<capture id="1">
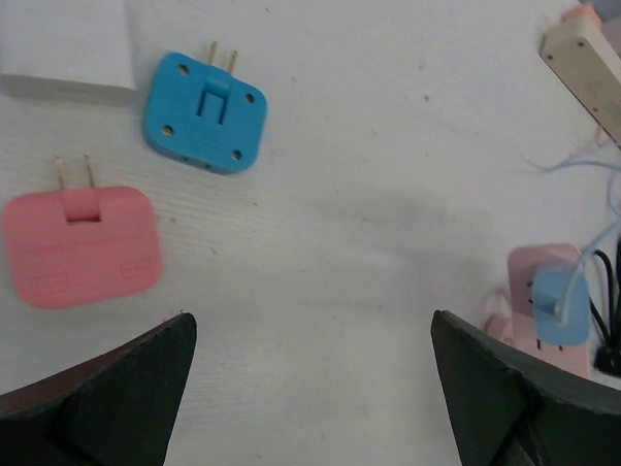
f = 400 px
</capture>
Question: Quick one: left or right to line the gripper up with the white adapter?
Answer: Left

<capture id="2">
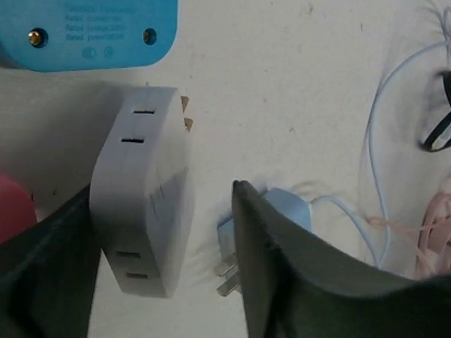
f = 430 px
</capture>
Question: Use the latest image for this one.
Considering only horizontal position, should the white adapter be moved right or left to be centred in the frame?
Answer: Right

